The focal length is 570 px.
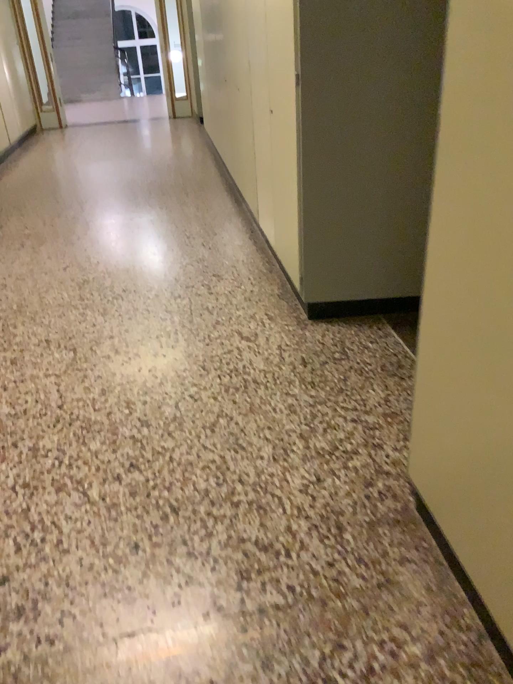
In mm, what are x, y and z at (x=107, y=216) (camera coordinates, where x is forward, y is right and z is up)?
(4770, -1245, 991)

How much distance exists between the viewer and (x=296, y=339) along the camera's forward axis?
2781 mm

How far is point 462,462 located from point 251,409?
43.2 inches

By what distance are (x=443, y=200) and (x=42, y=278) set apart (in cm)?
301

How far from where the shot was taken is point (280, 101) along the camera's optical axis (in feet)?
9.25

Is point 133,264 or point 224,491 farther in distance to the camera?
point 133,264

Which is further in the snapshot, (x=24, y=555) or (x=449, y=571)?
(x=24, y=555)

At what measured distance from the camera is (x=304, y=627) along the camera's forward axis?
57.5 inches

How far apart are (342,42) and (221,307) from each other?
4.67ft

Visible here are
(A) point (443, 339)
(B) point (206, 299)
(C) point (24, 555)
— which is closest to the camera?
(A) point (443, 339)

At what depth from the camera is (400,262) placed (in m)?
2.84

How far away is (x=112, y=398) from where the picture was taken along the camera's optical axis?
2.43m

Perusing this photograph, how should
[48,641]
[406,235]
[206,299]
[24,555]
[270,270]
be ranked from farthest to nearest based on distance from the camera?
[270,270] > [206,299] > [406,235] > [24,555] > [48,641]

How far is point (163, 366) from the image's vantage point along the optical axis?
263cm

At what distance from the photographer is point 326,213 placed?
269 centimetres

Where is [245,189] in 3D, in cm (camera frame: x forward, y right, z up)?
(458, -8, 117)

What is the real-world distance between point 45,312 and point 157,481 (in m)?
1.64

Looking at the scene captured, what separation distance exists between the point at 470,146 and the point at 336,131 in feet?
4.97

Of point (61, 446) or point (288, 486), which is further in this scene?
point (61, 446)

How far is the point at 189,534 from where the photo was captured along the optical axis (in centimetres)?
176

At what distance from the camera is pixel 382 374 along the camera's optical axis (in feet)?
8.09

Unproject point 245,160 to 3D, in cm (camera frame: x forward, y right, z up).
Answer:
(435, -7, 133)

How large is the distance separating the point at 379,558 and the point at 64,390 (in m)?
1.54
